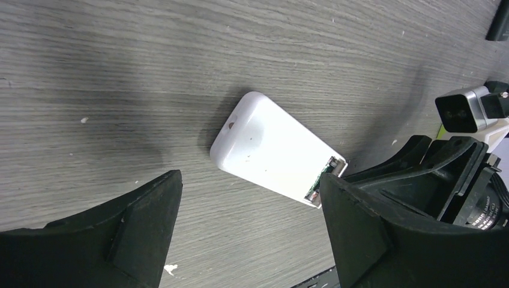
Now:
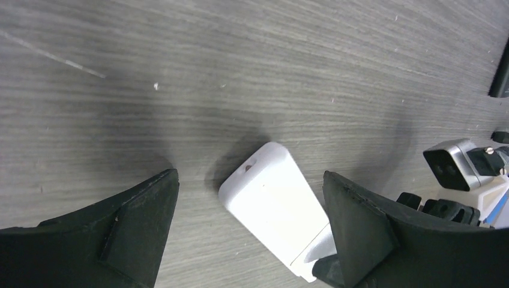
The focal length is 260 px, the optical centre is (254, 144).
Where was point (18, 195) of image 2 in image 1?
out of view
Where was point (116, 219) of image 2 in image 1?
on the gripper
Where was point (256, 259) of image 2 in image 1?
[251, 192]
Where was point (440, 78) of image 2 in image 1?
[442, 12]
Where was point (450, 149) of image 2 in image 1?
moved
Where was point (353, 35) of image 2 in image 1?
out of view
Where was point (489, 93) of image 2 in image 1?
[487, 36]
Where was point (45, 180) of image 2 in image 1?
[12, 73]
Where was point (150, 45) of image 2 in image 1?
out of view
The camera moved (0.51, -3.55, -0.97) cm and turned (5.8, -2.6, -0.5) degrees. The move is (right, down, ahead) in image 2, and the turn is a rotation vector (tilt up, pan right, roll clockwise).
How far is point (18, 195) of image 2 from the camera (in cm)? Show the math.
Same point in image 1: out of view, so can't triangulate
Depth by eye ≈ 11.6 cm
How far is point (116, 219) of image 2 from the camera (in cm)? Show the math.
Same point in image 1: it moves with the camera, so can't triangulate
Depth by eye ≈ 8.4 cm
